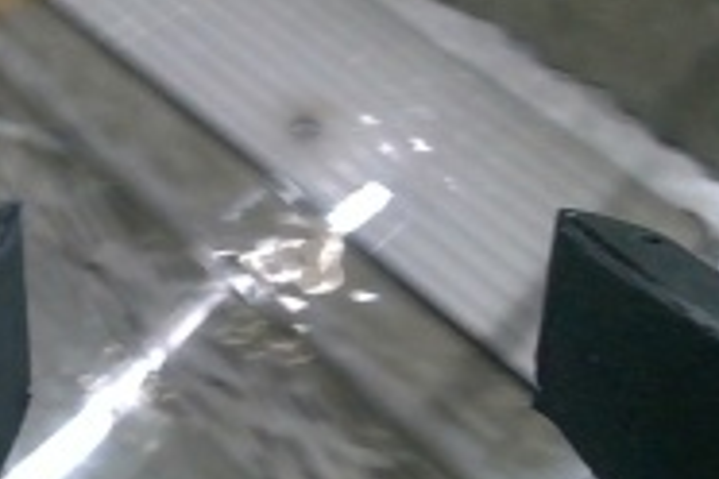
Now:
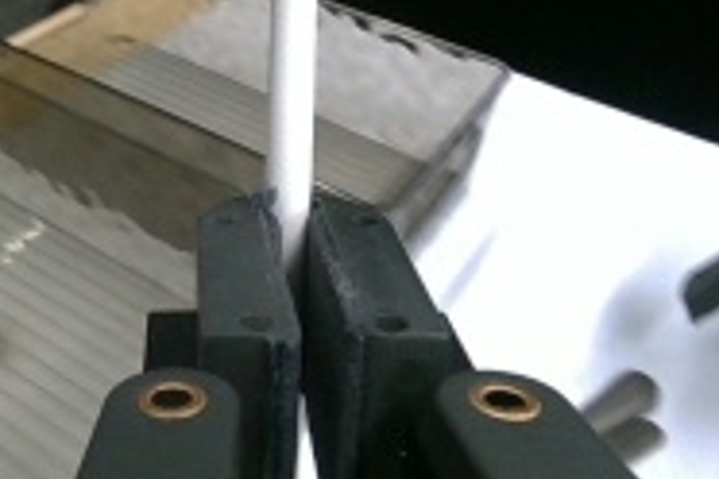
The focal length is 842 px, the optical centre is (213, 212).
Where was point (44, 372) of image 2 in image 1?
[364, 169]
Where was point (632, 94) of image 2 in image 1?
out of view
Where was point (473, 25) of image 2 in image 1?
out of view
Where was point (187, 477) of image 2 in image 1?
on the gripper
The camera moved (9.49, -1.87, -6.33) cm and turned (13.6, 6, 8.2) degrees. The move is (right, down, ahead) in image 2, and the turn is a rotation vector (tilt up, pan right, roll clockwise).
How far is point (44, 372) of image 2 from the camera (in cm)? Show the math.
Same point in image 1: (364, 169)
Lens distortion: small
Without the rotation = (364, 169) rotated by (-13.6, -6, -8.2) degrees = (282, 354)
Disparity in x = 282 - 44 = 238 px
Pixels from centre = 282 - 213 = 69 px
Depth = (focal length * move right - pixels from centre * move ahead) / disparity = (842 * 9.49 - 69 * (-6.33)) / 238 = (7990.58 - (-436.77)) / 238 = 8427.35 / 238 = 35.4 cm
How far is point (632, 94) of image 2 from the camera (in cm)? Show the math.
Same point in image 1: out of view, so can't triangulate
Depth ≈ 101.4 cm
